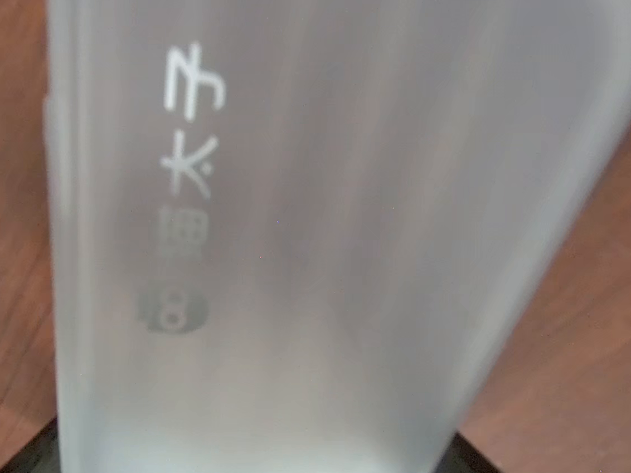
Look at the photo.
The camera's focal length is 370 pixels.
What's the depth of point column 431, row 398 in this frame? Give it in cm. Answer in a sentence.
The range from the camera to point column 431, row 398 is 9.9 cm.
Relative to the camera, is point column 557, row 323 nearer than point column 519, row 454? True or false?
true
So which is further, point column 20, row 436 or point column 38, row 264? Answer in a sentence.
Of point column 20, row 436 and point column 38, row 264, the more distant from the viewpoint is point column 20, row 436.
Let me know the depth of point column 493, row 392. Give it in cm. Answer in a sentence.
The distance from the camera to point column 493, row 392 is 10.2 cm.
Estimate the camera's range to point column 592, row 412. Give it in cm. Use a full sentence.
The distance between the camera and point column 592, row 412 comes out to 11.1 cm.
